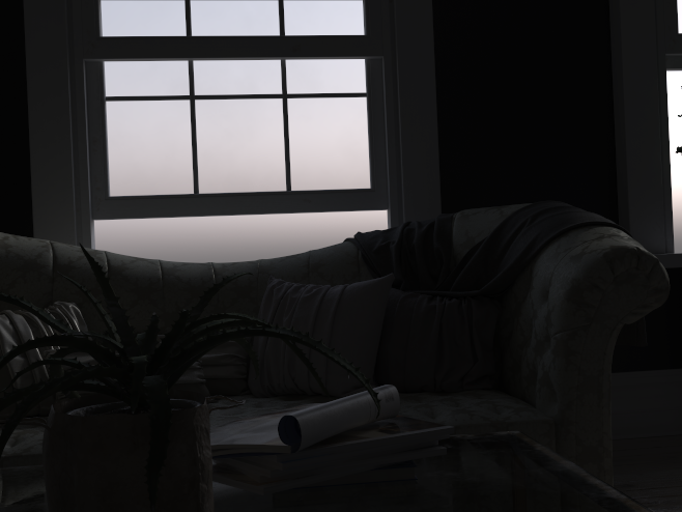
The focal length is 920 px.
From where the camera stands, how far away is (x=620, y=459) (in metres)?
4.03

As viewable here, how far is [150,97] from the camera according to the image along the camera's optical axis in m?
4.31

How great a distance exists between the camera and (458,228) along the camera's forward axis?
365cm

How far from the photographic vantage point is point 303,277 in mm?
3736

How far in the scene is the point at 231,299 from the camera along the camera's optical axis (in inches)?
145

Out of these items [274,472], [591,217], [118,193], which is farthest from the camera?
[118,193]

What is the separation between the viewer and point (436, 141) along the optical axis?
14.2 ft

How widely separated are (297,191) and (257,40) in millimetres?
715

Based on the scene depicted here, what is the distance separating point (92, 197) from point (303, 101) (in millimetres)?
1064

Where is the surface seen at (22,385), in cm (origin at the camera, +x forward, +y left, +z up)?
(313, 106, -43)

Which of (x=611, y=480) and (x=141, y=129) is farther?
(x=141, y=129)

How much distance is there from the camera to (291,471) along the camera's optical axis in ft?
4.46

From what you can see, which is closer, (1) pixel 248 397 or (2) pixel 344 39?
(1) pixel 248 397

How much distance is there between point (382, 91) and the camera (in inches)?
173

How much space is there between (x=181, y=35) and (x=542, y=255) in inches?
81.2

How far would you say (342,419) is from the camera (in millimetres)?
1408

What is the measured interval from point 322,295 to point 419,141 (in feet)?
3.99

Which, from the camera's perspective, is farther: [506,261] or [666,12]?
[666,12]

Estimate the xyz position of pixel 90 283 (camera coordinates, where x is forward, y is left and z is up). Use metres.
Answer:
(3.62, 0.97, -0.11)

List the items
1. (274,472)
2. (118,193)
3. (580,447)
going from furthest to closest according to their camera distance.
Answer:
(118,193) > (580,447) > (274,472)

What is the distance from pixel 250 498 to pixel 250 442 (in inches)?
4.4

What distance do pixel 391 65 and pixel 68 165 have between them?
1537 millimetres

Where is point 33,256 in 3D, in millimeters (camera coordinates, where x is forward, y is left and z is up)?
(3607, 1178, -3)
